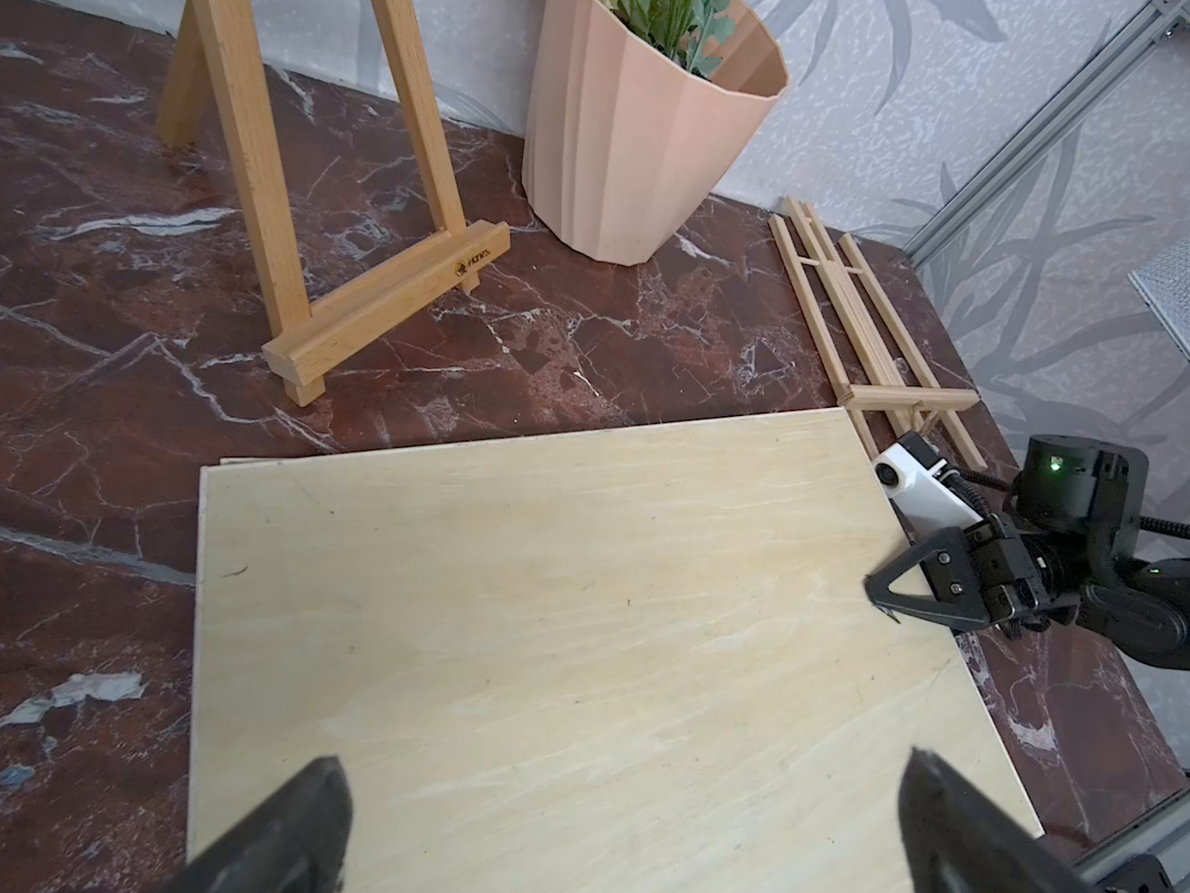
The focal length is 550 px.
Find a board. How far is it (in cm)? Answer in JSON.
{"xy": [578, 642], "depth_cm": 32.8}
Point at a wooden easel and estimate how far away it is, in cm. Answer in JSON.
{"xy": [216, 65], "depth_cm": 24.4}
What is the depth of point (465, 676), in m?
0.30
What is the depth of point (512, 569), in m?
0.34
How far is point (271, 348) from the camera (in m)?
0.31
